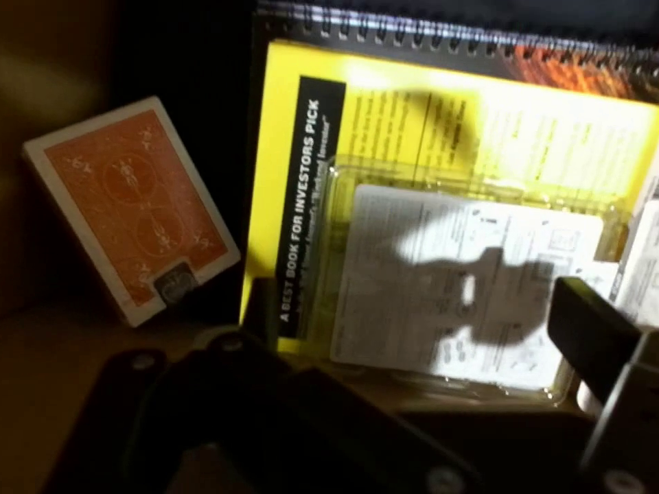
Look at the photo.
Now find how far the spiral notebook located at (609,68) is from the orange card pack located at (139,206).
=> 230 millimetres
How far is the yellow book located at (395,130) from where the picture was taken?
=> 227 millimetres
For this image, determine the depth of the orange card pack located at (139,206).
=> 250 millimetres
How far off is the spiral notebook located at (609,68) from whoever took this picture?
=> 230 millimetres
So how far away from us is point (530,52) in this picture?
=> 232 millimetres
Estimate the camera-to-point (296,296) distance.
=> 239 millimetres
